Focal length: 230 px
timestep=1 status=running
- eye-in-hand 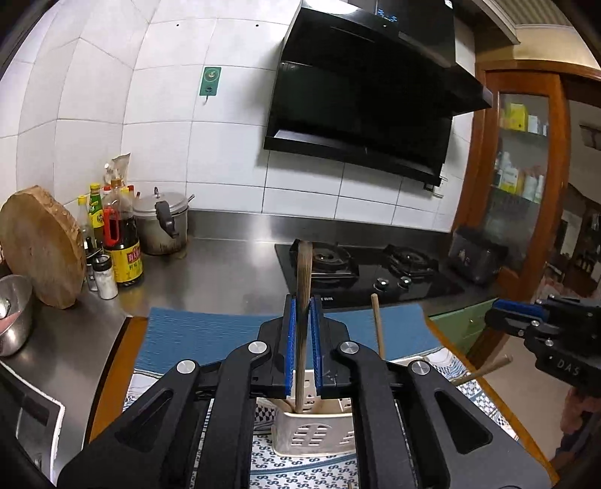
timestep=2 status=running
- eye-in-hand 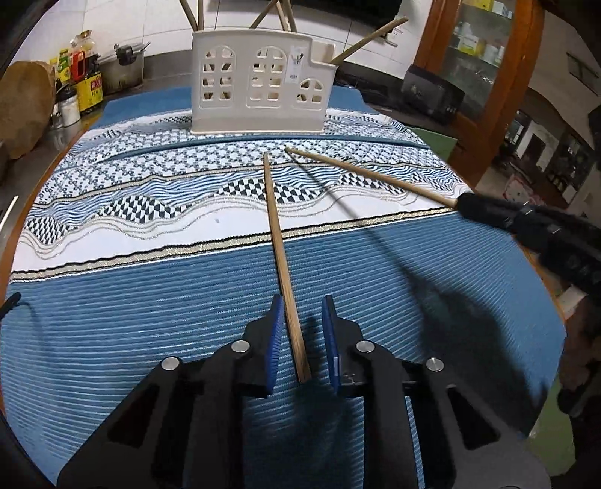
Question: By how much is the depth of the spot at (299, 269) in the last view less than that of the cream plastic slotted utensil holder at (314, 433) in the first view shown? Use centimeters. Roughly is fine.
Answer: 3 centimeters

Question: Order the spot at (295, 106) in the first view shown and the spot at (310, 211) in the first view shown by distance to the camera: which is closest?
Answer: the spot at (295, 106) in the first view shown

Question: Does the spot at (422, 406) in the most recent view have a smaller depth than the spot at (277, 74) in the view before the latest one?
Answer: yes

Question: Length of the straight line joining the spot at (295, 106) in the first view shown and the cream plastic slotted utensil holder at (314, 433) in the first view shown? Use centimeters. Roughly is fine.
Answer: approx. 91 centimeters

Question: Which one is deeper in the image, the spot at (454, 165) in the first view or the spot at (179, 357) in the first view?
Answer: the spot at (454, 165) in the first view

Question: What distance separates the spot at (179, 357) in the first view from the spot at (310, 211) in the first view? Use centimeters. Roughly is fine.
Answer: approx. 80 centimeters

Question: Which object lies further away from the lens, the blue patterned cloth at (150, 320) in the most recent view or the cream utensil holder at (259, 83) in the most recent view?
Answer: the cream utensil holder

